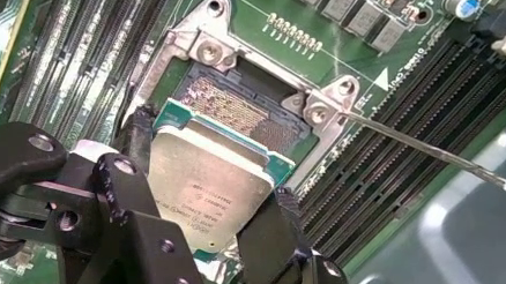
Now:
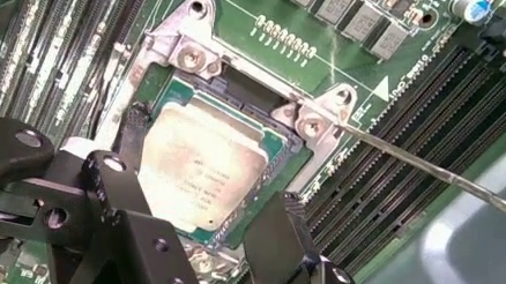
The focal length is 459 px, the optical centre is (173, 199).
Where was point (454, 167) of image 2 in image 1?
[449, 150]
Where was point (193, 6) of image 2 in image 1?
[211, 5]
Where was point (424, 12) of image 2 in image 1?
[420, 9]
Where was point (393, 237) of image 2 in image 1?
[392, 217]
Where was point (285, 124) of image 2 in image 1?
[294, 112]
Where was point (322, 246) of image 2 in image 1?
[327, 227]
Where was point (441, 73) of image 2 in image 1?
[436, 64]
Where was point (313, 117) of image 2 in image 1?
[319, 105]
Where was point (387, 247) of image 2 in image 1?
[387, 227]
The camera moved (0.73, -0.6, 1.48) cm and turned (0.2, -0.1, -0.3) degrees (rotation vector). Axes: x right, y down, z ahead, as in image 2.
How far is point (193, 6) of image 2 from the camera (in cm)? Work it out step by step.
Same point in image 1: (211, 5)
Lens distortion: small
With the camera's turn undone = (211, 5) rotated by (-0.2, 0.1, 0.3) degrees = (213, 7)
Parallax in x = 213 − 193 = 20 px
Pixels from centre = 213 − 173 = 40 px
Depth = (focal length × move right − pixels from centre × move ahead) / parallax = (459 × 0.73 − 40 × 1.48) / 20 = (335.07 − 59.2) / 20 = 275.87 / 20 = 13.8 cm
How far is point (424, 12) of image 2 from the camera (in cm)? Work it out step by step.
Same point in image 1: (420, 9)
Lens distortion: small
With the camera's turn undone = (420, 9) rotated by (-0.2, 0.1, 0.3) degrees = (422, 12)
Parallax in x = 422 − 424 = -2 px, too small to triangulate
Depth ≈ 13.7 cm
